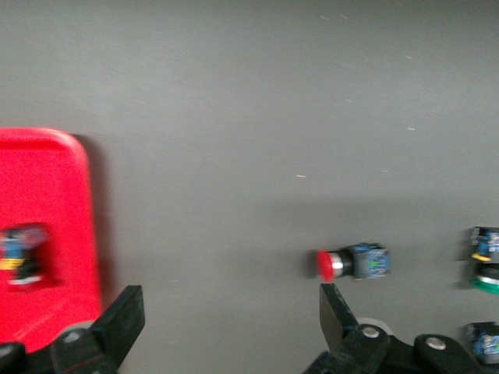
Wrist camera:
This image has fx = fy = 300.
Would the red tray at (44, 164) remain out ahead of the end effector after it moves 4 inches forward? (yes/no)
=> yes
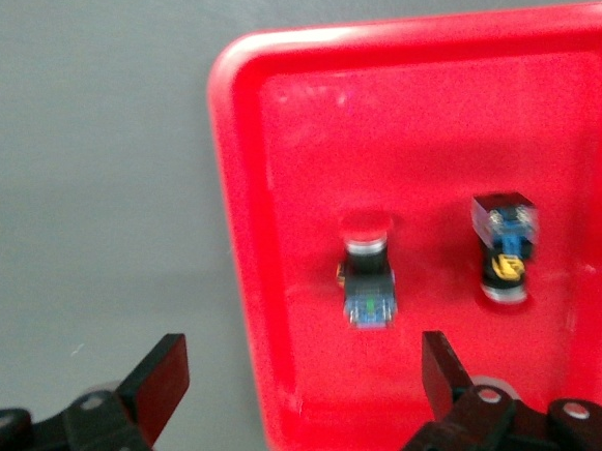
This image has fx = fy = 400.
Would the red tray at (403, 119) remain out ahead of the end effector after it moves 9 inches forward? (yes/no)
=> no
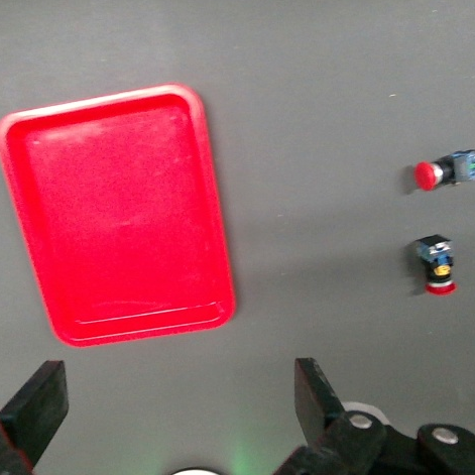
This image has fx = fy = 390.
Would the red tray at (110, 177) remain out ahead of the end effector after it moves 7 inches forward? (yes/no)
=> yes
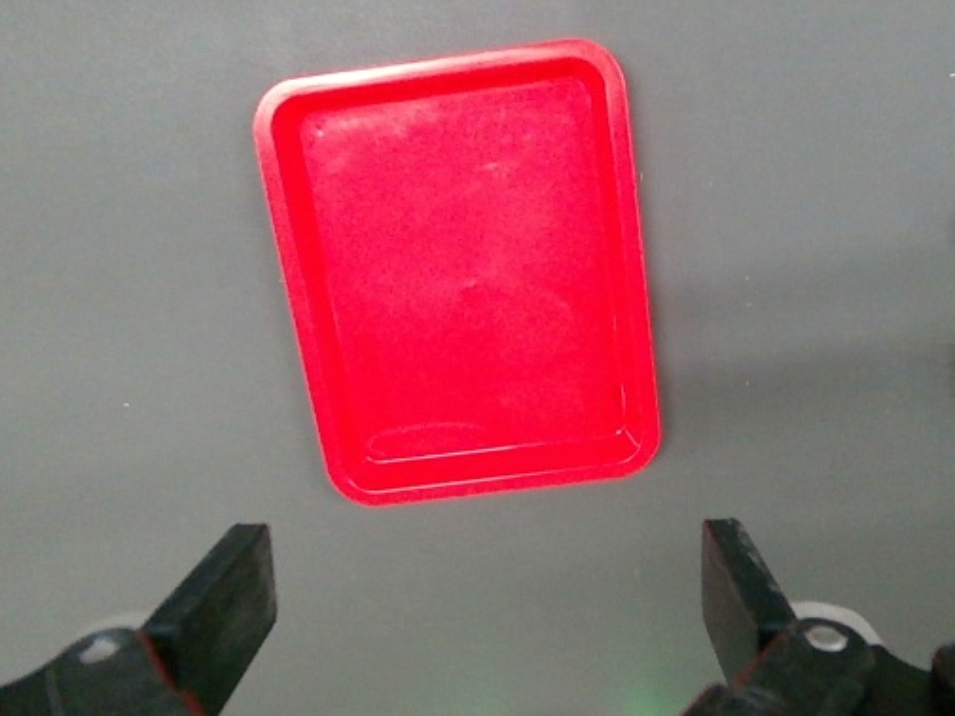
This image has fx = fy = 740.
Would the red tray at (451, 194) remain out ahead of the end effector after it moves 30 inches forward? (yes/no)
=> no
